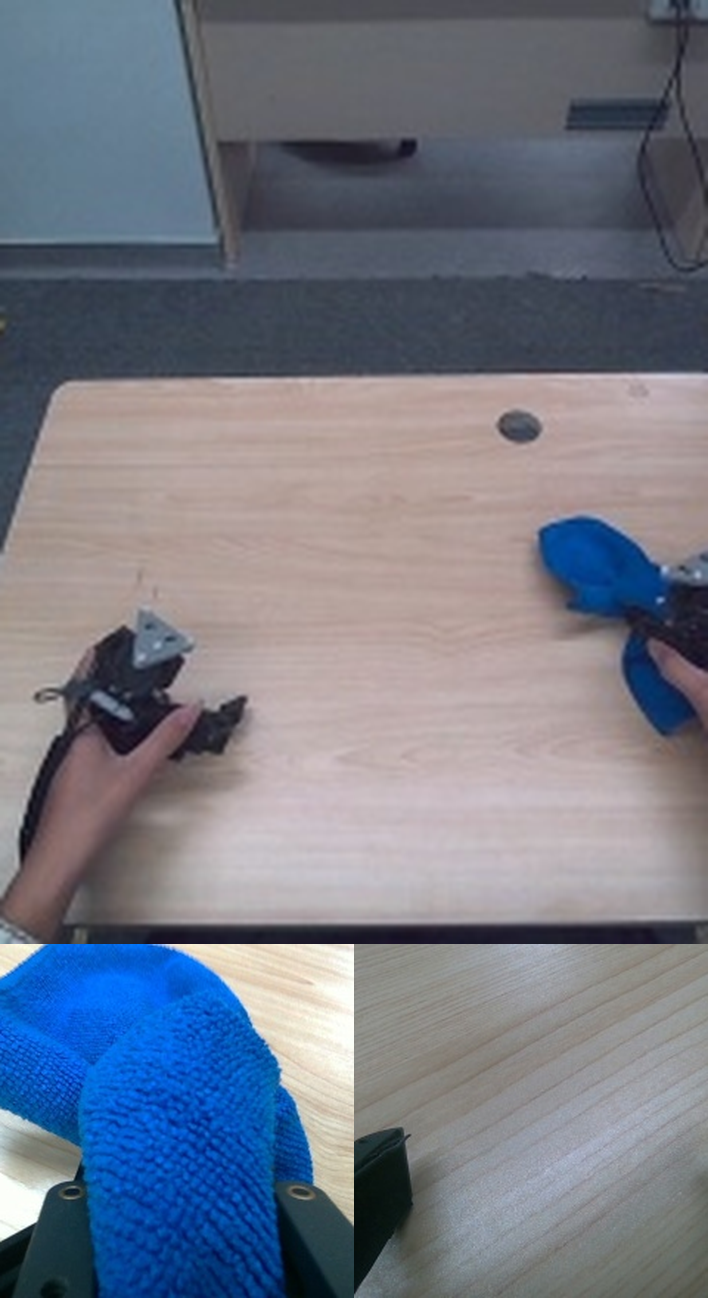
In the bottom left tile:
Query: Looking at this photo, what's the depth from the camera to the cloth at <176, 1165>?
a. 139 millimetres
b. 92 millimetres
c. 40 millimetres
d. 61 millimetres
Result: d. 61 millimetres
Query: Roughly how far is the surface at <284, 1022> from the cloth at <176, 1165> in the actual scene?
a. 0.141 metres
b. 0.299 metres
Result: a. 0.141 metres
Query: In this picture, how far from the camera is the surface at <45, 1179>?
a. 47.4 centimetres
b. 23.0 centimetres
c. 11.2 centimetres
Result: c. 11.2 centimetres
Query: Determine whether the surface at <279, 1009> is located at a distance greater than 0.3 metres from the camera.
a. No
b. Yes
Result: a. No
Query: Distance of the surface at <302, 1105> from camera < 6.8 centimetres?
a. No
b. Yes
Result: a. No
